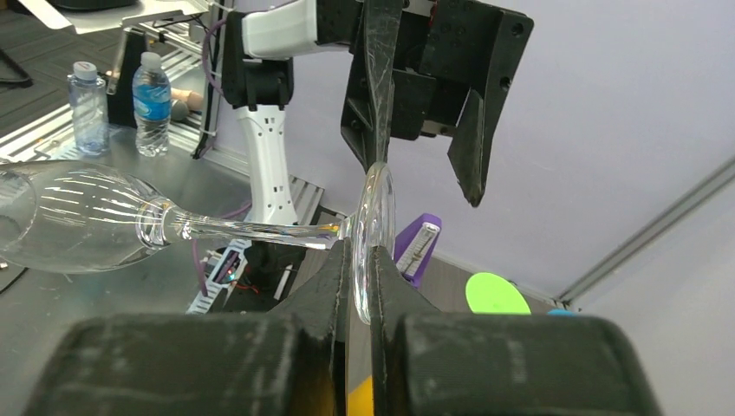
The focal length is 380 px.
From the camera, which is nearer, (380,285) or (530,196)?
(380,285)

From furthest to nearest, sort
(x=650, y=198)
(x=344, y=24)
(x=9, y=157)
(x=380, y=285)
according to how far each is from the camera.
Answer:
(x=650, y=198), (x=9, y=157), (x=344, y=24), (x=380, y=285)

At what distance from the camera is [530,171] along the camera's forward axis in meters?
0.824

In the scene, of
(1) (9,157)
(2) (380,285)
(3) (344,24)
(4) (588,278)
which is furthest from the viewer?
(4) (588,278)

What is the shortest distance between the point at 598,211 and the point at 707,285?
0.237 metres

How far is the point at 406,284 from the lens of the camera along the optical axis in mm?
98

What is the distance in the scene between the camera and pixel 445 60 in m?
0.238

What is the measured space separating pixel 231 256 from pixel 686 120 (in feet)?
2.957

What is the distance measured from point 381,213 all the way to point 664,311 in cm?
88.5

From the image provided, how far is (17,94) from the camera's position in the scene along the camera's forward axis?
1.788 m

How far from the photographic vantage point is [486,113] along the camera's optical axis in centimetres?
23.2

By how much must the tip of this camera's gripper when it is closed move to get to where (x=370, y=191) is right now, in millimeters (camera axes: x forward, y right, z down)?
(4, 3, -24)

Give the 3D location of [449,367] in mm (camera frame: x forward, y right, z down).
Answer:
(31, 7, 13)

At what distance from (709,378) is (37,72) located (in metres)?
2.848

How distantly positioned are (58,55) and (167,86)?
6.717 ft

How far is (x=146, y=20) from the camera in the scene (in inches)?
18.70

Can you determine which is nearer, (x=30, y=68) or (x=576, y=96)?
(x=576, y=96)

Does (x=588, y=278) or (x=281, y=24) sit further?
(x=588, y=278)

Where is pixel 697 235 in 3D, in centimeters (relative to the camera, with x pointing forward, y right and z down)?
(76.4, 67.6, 5.4)

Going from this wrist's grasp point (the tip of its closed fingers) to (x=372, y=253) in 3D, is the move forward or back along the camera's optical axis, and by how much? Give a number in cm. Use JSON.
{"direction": "back", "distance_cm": 2.2}

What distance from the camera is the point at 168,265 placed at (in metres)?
0.649

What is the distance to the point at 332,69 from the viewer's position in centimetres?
75.4

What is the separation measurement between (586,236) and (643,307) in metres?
0.190

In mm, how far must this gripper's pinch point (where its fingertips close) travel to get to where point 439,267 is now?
788

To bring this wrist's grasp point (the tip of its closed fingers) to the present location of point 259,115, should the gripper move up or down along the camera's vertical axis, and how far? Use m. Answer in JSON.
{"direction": "up", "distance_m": 0.154}

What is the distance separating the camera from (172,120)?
0.914m

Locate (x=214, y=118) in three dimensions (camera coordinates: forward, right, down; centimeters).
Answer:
(84.1, -35.0, -20.5)
